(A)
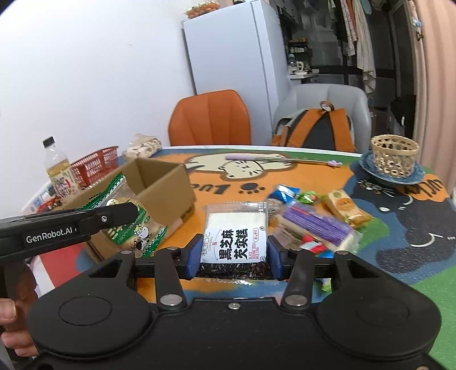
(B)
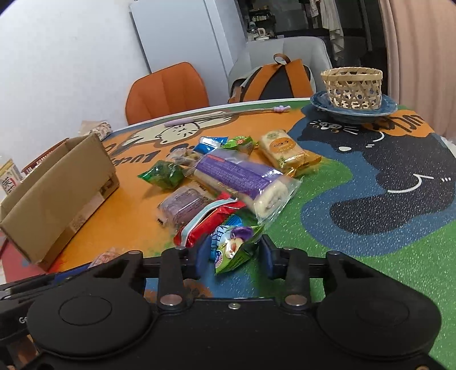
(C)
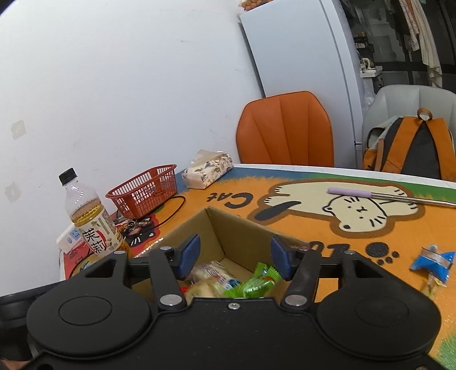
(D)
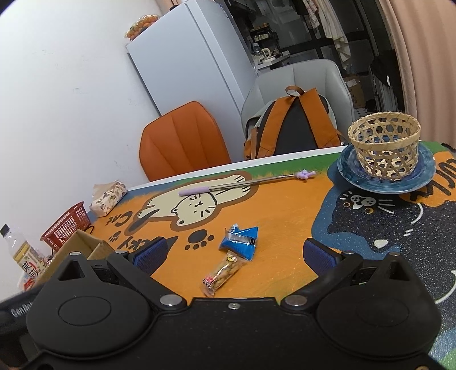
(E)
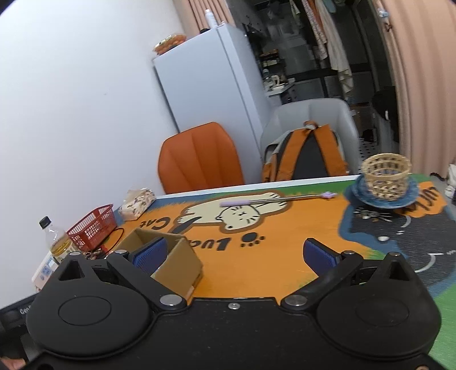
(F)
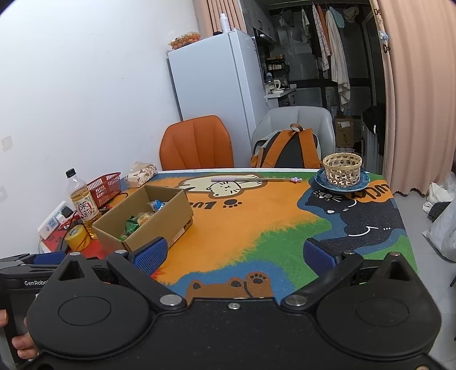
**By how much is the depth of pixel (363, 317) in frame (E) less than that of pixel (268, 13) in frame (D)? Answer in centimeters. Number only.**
226.1

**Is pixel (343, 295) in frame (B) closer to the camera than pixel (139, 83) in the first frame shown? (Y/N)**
Y

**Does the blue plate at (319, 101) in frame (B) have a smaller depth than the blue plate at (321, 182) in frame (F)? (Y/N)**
Y

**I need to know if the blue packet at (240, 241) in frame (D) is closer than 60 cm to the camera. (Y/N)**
Y

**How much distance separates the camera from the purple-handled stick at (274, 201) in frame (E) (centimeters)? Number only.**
54.7

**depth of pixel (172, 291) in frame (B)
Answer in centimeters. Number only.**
6.1

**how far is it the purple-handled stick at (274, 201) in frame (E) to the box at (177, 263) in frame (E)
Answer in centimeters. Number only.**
31.1

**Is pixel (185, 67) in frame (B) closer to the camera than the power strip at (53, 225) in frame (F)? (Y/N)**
N

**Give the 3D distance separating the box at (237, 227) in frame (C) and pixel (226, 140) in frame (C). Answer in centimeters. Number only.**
82.5

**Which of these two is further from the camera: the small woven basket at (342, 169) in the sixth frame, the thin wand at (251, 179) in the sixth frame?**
thin wand

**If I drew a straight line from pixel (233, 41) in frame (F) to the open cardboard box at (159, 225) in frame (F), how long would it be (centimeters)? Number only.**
120.0

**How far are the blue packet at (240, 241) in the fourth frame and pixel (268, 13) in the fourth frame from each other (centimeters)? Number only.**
333.4

